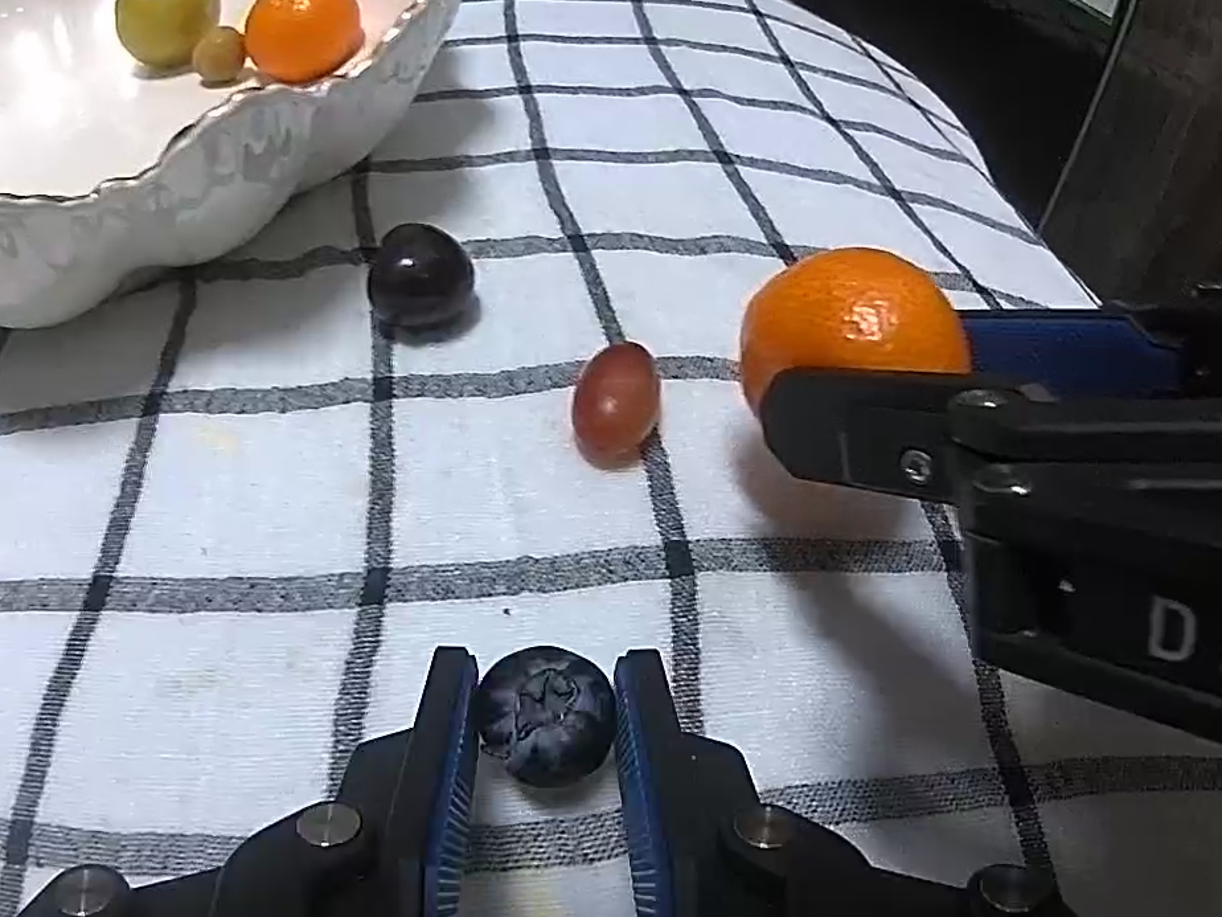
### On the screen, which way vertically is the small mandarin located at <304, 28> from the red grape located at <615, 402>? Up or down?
up

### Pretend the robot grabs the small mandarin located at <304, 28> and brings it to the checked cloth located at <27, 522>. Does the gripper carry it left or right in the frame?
left

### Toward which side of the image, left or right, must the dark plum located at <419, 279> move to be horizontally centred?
right

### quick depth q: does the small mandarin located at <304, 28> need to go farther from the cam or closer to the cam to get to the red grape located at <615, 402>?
closer

